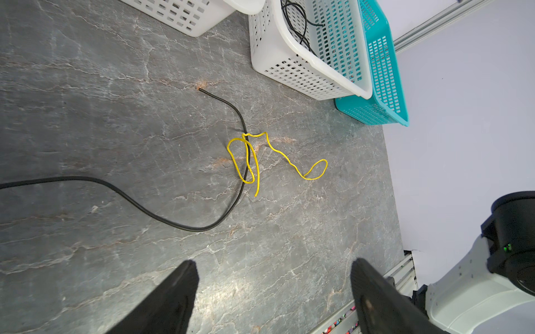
offset fingertips→the teal basket at (383, 109), gripper frame, all three axes
I need it in m. Just the number. Positive means right and up and forward.
Answer: (+0.253, +0.003, +0.357)
What left/right and up/down correction puts the white basket at (329, 75) dead ahead of the jaws? I need it in m. Just the number. Use signs: + is right and up.
Answer: (+0.088, +0.073)
Tell me how far into the scene the white basket at (329, 75) sits, measured from the camera. I need it in m. Just the number.
Answer: 0.271
